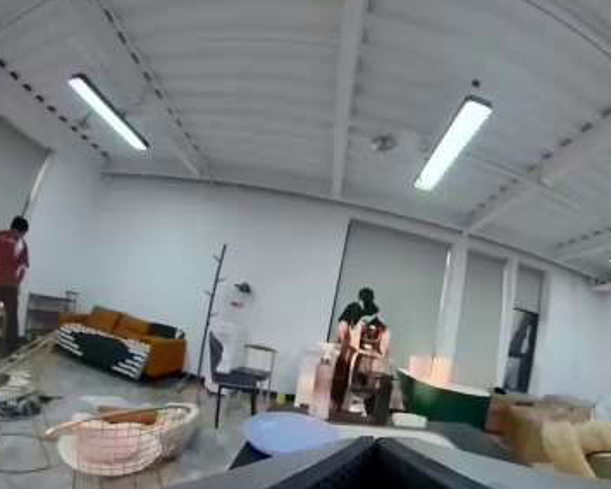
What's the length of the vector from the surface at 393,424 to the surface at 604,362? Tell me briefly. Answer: Roughly 5.10 m in a straight line.
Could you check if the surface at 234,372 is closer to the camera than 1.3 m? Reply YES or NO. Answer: NO
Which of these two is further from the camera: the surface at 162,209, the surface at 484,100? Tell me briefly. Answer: I'd go with the surface at 162,209.
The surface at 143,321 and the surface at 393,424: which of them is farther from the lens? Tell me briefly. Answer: That's the surface at 143,321.
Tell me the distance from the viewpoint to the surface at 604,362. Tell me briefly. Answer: Close to 2.29 m.
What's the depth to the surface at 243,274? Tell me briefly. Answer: I'd say 3.47 m.
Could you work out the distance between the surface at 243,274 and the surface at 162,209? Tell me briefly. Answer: roughly 1.60 m
